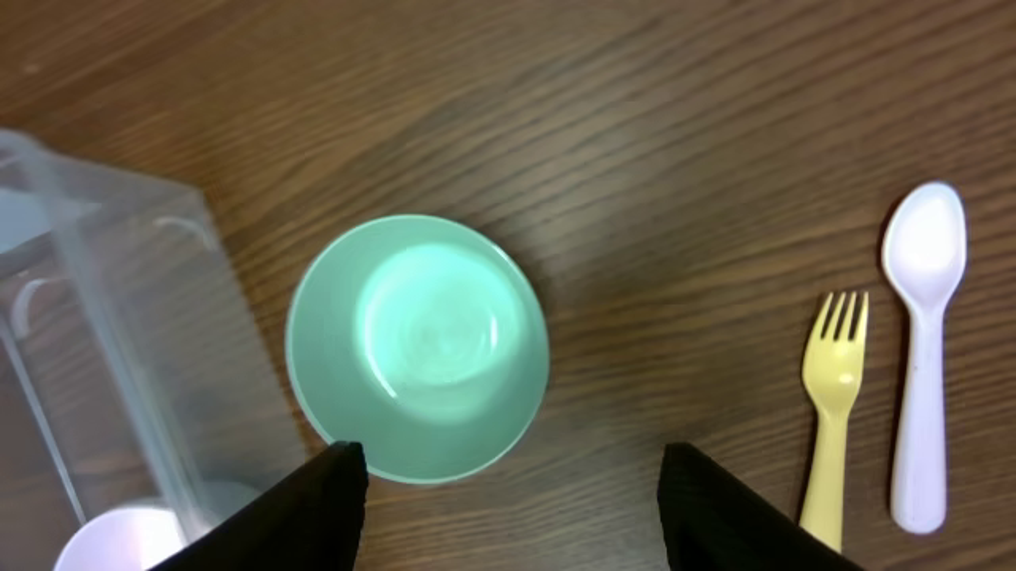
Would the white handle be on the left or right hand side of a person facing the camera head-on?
left
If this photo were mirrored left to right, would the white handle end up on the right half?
no
